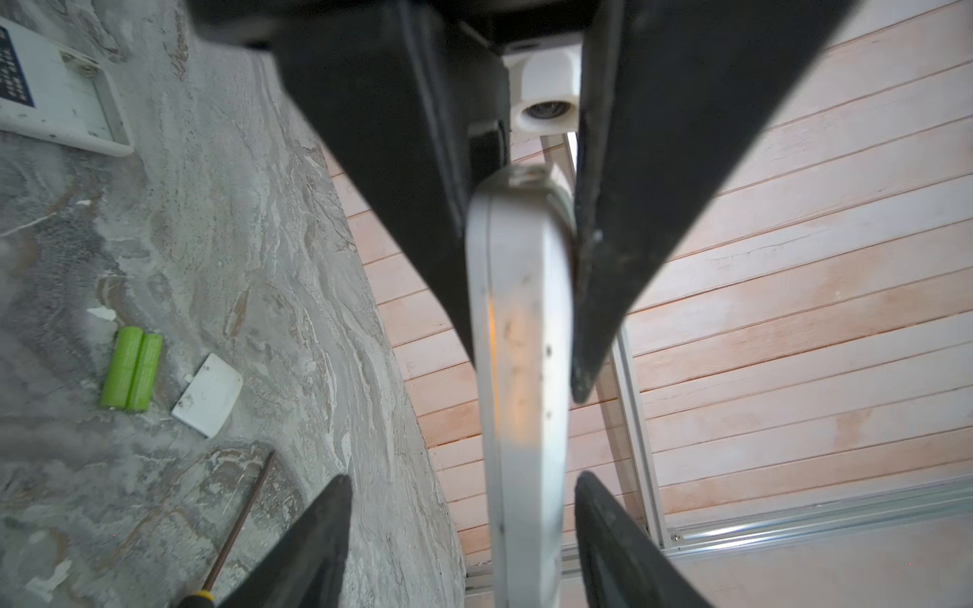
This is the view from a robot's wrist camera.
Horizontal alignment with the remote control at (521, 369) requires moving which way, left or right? right
